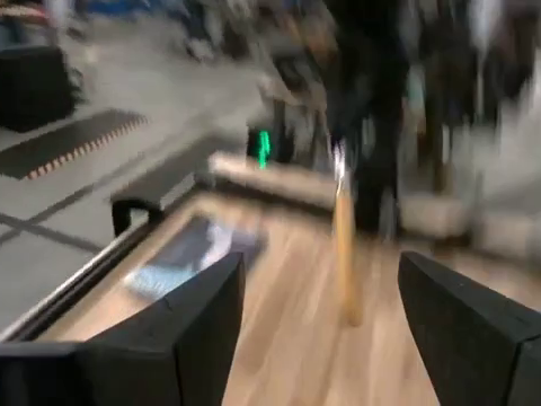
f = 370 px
Operator: Judge whether point x=102, y=241 lies more than 1 meter away from the camera. (Y/N)
Robot: Y
Operator: Judge whether point x=6, y=320 lies more than 3 meters away from the camera. (Y/N)
Robot: N
Operator: Judge whether point x=55, y=67 lies more than 5.7 meters away from the camera. (Y/N)
Robot: N
Operator: Judge whether point x=138, y=35 lies more than 3 meters away from the camera. (Y/N)
Robot: Y
Operator: Judge whether point x=60, y=249 lies more than 1.2 meters away from the camera. (Y/N)
Robot: Y
Operator: Judge whether point x=389, y=226 lies more than 1 meter away from the camera. (Y/N)
Robot: N
Operator: Guess how far point x=19, y=283 is from the lens. Round it.
Robot: 1.8 meters
